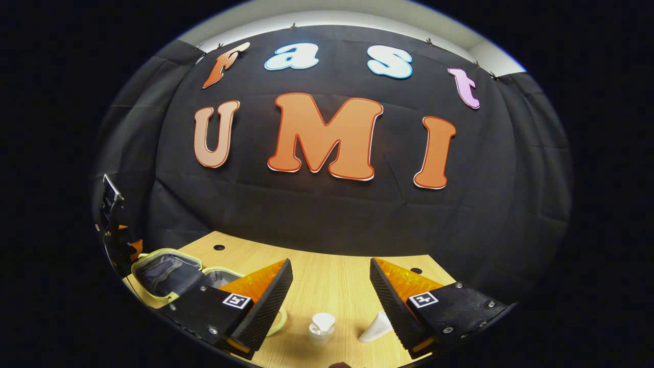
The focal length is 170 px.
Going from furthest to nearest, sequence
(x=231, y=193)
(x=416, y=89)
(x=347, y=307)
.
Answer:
(x=231, y=193) → (x=416, y=89) → (x=347, y=307)

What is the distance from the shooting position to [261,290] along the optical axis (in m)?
0.086

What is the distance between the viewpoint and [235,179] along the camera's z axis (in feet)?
1.831

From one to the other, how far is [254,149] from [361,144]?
371mm

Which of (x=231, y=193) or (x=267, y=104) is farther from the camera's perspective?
(x=231, y=193)

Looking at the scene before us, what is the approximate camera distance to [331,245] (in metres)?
0.617

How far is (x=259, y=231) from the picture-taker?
62.1 centimetres

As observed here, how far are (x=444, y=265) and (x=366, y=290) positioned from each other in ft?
1.731

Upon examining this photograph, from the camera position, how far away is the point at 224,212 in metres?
0.604

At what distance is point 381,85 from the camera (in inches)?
17.67

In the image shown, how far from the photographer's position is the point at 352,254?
0.631 meters

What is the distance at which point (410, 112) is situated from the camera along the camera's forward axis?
46.1 cm

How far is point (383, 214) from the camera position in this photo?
561mm

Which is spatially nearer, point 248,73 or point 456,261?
point 248,73

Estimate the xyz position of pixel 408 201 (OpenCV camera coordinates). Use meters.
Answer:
(0.287, 0.051, 0.540)

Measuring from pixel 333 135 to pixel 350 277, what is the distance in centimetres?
55.2

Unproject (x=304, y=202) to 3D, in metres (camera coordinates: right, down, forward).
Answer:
(-0.085, 0.054, 0.566)

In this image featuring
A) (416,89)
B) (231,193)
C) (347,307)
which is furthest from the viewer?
(231,193)

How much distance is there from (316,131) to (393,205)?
390mm

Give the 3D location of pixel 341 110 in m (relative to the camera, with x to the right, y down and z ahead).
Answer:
(0.042, -0.287, 0.474)

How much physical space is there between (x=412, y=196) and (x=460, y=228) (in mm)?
356

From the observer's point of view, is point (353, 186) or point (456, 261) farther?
point (456, 261)

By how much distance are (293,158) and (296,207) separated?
7.72 inches
